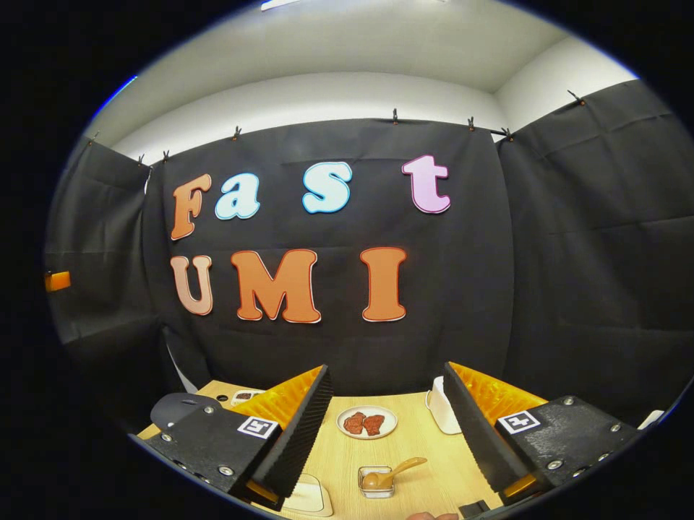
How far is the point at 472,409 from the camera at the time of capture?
73 millimetres

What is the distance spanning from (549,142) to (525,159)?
168mm

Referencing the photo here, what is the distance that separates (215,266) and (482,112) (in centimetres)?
189.5

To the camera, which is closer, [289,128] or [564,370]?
[564,370]

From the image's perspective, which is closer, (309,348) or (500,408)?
(500,408)

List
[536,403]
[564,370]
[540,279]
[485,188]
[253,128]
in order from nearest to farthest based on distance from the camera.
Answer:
[536,403]
[564,370]
[540,279]
[485,188]
[253,128]

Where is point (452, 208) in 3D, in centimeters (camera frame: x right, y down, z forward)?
(40.4, -23.4, 80.7)

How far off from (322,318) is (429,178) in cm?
74.7

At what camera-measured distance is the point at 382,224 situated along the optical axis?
820 mm

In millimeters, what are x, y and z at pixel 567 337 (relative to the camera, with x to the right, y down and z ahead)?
(728, 304, 460)

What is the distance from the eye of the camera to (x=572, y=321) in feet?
1.492

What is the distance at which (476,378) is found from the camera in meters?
0.102

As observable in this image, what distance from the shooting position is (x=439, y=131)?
0.815 meters

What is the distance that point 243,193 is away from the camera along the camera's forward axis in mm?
868

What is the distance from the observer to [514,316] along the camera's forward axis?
75.0 centimetres

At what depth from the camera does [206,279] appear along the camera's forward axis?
0.874 m

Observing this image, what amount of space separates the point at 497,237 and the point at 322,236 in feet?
2.292

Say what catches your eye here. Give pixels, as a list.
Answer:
- light wooden spoon (392, 473)
